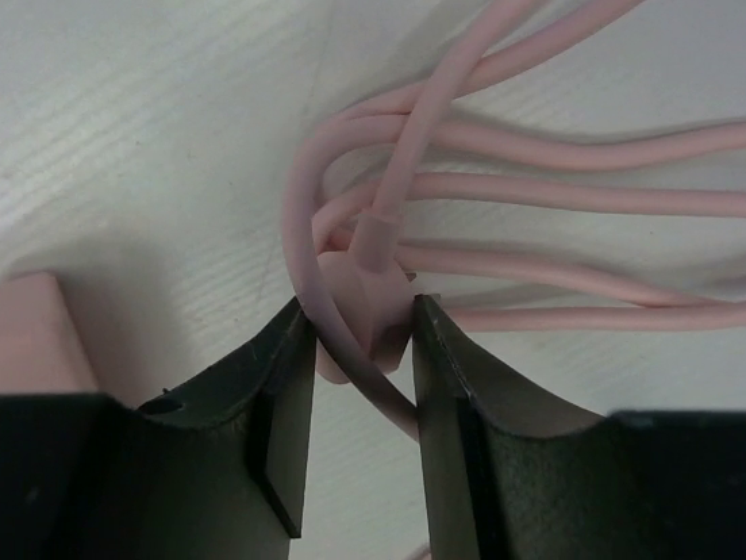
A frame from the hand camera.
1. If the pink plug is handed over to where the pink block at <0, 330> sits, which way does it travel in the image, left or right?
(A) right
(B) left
B
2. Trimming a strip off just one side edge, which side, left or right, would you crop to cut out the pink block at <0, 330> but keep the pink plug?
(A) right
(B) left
B
